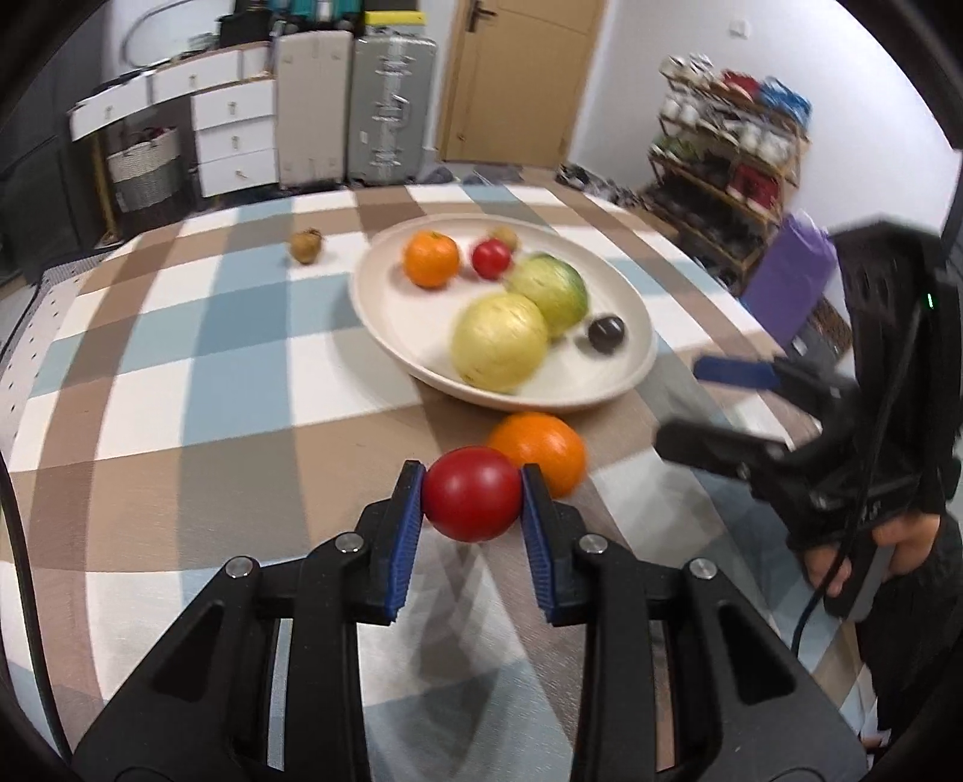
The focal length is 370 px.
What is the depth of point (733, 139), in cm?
91.0
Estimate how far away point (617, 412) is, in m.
0.20
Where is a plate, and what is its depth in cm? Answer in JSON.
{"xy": [626, 385], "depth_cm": 18.0}
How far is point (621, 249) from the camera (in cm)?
36.6
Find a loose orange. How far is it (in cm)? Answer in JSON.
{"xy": [538, 447], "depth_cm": 13.5}
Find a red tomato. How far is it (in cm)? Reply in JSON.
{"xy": [471, 492], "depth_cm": 10.4}
